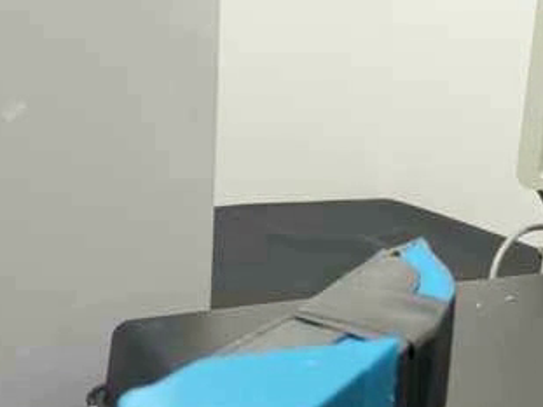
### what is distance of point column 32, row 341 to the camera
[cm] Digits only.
42.2

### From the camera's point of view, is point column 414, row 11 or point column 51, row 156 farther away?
point column 414, row 11

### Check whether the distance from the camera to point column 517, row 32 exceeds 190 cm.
no

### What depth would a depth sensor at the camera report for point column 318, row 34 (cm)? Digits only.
127.4

